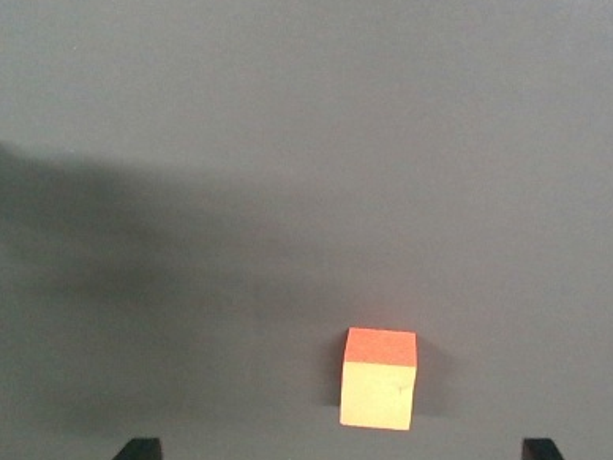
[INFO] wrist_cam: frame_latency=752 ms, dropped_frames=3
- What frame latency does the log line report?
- The log line reports a frame latency of 752 ms.
- How far off is the orange block at column 381, row 378 from the point at column 270, row 297?
- The point at column 270, row 297 and the orange block at column 381, row 378 are 12.5 cm apart.
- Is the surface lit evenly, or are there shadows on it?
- There are soft shadows, darkest on the left
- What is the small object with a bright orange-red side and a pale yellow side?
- A small block
- Relative to the camera, is the point at column 188, row 451 nearer than the point at column 203, row 155?
- nope
- Depth of the point at column 2, row 414 from the viewer?
- The point at column 2, row 414 is at a depth of 63.6 cm.
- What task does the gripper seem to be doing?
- Probably reaching to pick something up
